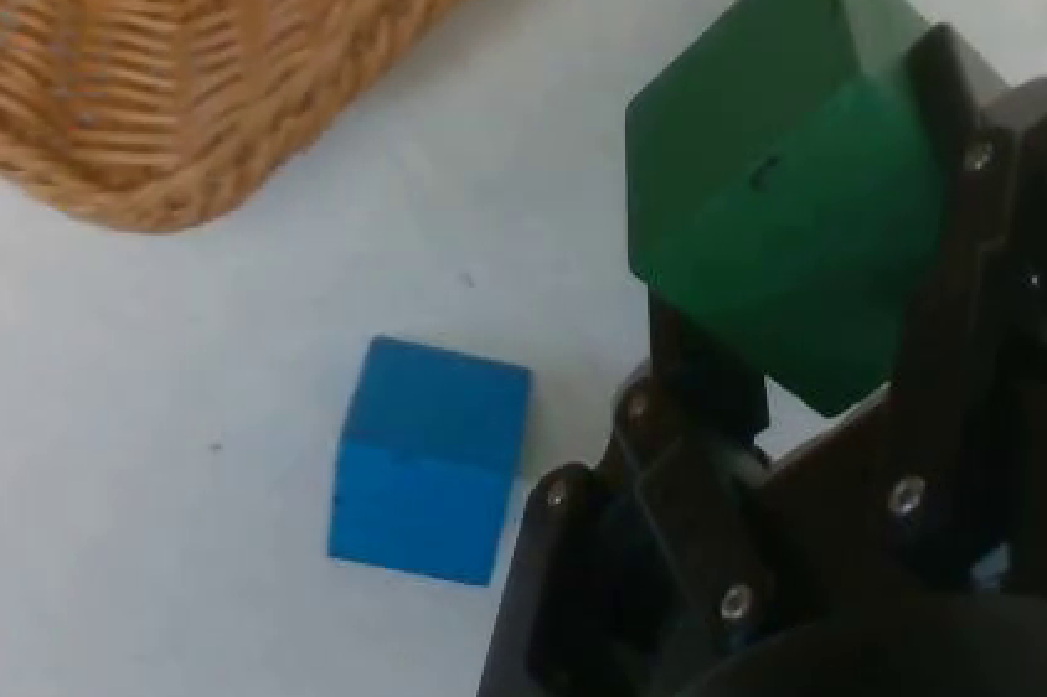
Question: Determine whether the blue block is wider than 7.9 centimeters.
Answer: nope

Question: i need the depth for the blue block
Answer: about 42.1 centimeters

